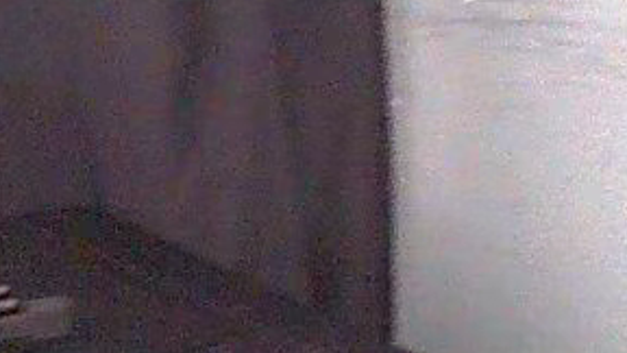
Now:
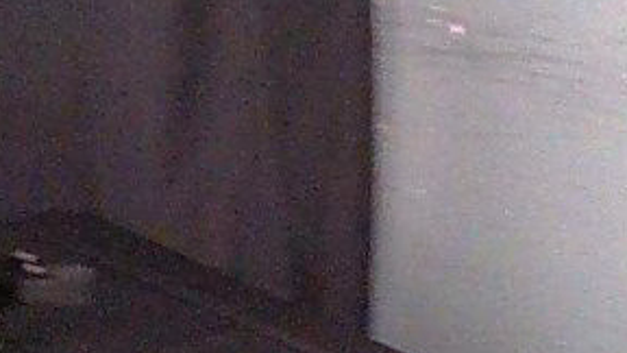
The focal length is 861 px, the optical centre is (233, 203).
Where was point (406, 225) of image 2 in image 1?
[423, 206]
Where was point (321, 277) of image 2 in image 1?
[336, 264]
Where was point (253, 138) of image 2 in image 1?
[259, 122]
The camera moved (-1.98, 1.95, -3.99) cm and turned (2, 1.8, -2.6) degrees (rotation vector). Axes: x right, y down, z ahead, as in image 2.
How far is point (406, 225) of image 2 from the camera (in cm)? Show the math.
Match in image 1: (423, 206)
Lens distortion: small
Without the rotation = (423, 206) rotated by (-2, -1.8, 2.6) degrees = (394, 244)
Parallax in y = 244 - 225 = 19 px
Pixels from centre = 244 - 203 = 41 px
Depth = (focal length × move down - pixels from centre × move ahead) / parallax = (861 × 1.95 - 41 × (-3.99)) / 19 = (1678.95 - (-163.59)) / 19 = 1842.54 / 19 = 97.0 cm
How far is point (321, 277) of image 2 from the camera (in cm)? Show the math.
Match in image 1: (336, 264)
Lens distortion: small
Without the rotation = (336, 264) rotated by (-2, -1.8, 2.6) degrees = (305, 298)
Parallax in y = 298 - 277 = 21 px
Pixels from centre = 298 - 203 = 95 px
Depth = (focal length × move down - pixels from centre × move ahead) / parallax = (861 × 1.95 - 95 × (-3.99)) / 21 = (1678.95 - (-379.05)) / 21 = 2058 / 21 = 98.0 cm
